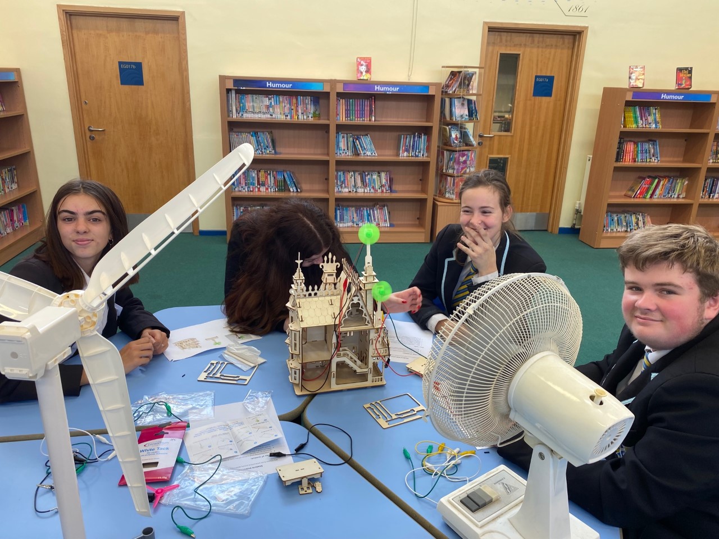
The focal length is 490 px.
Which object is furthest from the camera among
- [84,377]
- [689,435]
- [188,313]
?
[188,313]

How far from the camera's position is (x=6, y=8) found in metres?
4.50

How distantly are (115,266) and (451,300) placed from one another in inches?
61.3

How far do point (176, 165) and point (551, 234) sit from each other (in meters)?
4.32

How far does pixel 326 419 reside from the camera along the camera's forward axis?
1419 millimetres

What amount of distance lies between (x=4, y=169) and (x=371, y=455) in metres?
4.86

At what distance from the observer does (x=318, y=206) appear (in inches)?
89.1

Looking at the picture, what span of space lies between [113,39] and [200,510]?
5036 millimetres

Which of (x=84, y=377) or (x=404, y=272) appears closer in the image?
(x=84, y=377)

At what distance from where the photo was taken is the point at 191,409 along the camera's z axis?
145cm

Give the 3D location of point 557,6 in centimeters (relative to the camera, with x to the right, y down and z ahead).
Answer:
(205, -272, 509)

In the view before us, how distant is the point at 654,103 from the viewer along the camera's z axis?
5297mm

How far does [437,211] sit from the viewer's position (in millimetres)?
5246

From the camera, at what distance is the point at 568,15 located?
202 inches

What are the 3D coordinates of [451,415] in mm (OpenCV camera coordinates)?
(171, 273, 916)

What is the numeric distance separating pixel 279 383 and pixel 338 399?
21cm

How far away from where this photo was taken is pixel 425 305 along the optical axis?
6.66 feet

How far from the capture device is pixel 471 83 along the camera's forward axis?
493 centimetres

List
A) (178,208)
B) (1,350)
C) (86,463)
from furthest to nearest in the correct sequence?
(86,463) → (178,208) → (1,350)

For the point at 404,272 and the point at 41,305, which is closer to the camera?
the point at 41,305

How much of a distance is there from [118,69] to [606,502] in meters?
5.41

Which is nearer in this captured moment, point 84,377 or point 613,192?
point 84,377

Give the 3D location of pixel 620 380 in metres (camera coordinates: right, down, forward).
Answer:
(0.76, 0.32, 1.42)
